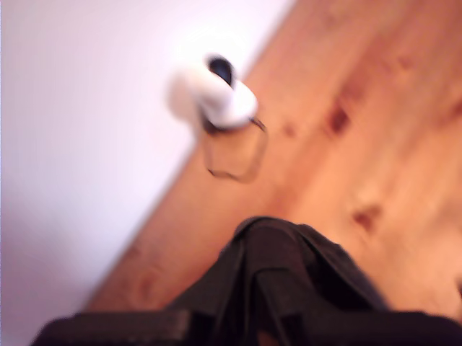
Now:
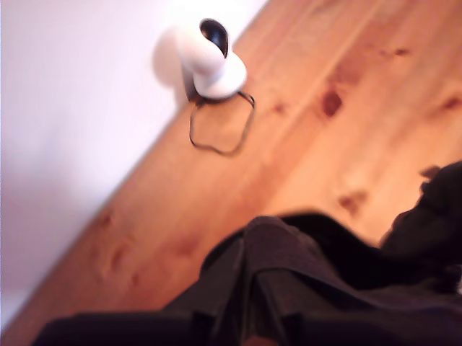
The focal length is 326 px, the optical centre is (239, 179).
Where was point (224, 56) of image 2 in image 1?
[233, 89]
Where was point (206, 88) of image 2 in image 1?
[219, 119]
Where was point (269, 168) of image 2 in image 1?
[282, 189]
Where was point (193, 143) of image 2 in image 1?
[210, 172]
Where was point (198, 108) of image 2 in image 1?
[214, 138]
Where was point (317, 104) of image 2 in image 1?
[325, 124]
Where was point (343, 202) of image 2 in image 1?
[357, 218]
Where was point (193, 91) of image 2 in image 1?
[207, 122]
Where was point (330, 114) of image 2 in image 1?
[339, 132]
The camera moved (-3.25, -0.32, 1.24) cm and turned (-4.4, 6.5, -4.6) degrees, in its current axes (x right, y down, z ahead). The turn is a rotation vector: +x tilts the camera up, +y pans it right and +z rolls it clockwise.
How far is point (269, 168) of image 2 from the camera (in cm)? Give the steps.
In image 1: (282, 189)
Lens distortion: small
Without the rotation = (282, 189) rotated by (4.4, -6.5, 4.6) degrees = (245, 166)
Shift in x = 245 - 269 = -24 px
Pixels from centre = 245 - 239 = 6 px
Depth = (focal length * move right - pixels from centre * move ahead) / shift = (326 * (-3.25) - 6 * 1.24) / (-24) = (-1059.5 - 7.44) / (-24) = -1066.94 / (-24) = 44.5 cm
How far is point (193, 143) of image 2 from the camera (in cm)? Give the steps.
In image 1: (210, 172)
Lens distortion: small
Without the rotation = (210, 172) rotated by (4.4, -6.5, 4.6) degrees = (174, 143)
Shift in x = 174 - 193 = -19 px
Pixels from centre = 174 - 239 = -65 px
Depth = (focal length * move right - pixels from centre * move ahead) / shift = (326 * (-3.25) - (-65) * 1.24) / (-19) = (-1059.5 - (-80.6)) / (-19) = -978.9 / (-19) = 51.5 cm
